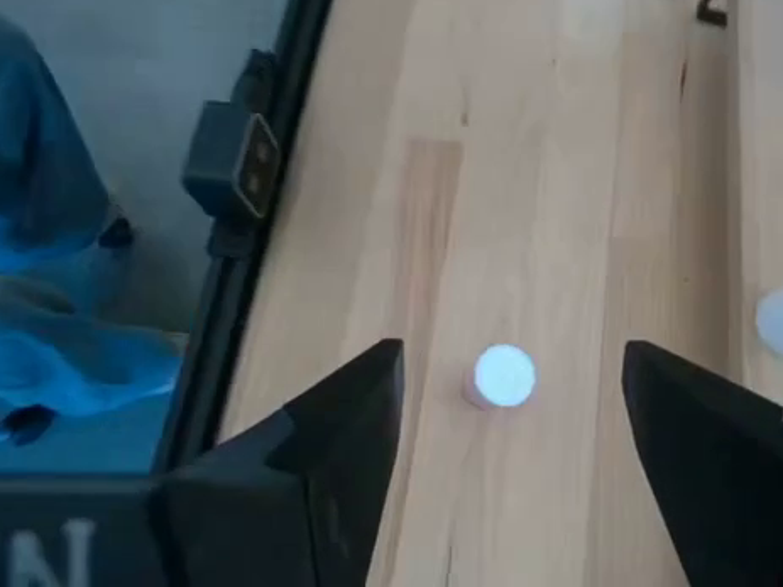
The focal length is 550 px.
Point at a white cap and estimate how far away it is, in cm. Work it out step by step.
Pixel: (503, 383)
Endpoints: (474, 376), (535, 376)
Apparent size = 535 − 474 = 61 px
Actual size ≈ 2.6 cm
Depth = focal length × actual size / apparent size = 550 × 2.6 / 61 = 23.4 cm
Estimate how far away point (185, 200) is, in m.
1.101
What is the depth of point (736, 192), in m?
0.300
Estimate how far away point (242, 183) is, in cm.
25.9
